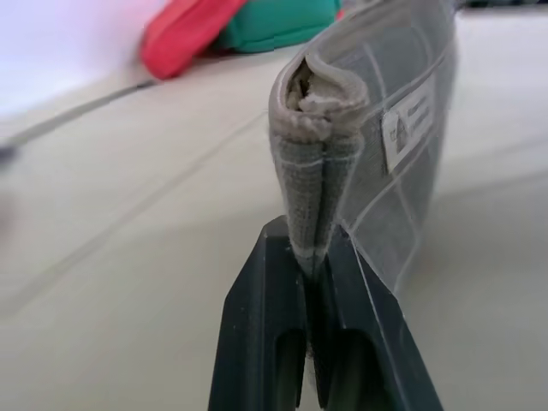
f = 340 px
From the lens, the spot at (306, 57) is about 86 mm away.
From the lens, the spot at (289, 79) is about 77 mm away.
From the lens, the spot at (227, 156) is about 287 mm away.
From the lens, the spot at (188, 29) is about 489 mm away.
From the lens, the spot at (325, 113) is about 59 mm away.
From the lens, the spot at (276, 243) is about 70 mm away.
